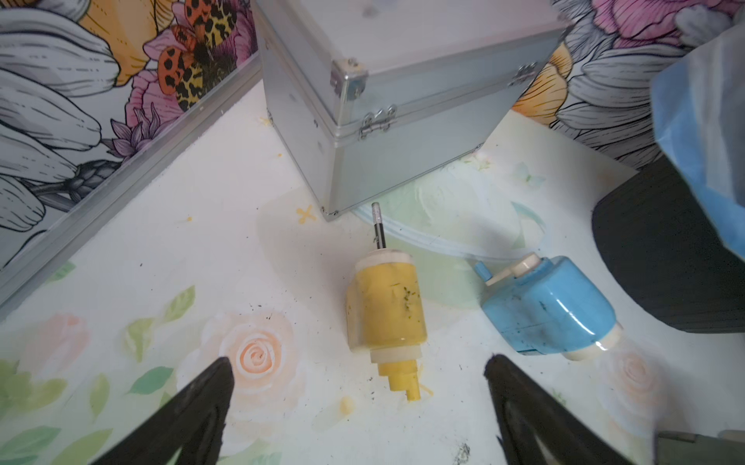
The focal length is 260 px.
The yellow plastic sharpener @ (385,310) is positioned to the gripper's right.
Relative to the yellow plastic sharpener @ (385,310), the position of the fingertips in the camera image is lower.
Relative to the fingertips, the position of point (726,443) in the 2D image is lower.
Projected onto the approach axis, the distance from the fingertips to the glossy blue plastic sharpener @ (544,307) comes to 9.7 cm.
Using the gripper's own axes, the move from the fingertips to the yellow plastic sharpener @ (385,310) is 1.3 cm to the right, 3.6 cm down and 6.7 cm forward.
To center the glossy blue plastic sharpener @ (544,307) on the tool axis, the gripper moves 14.4 cm to the right and 6.2 cm down.
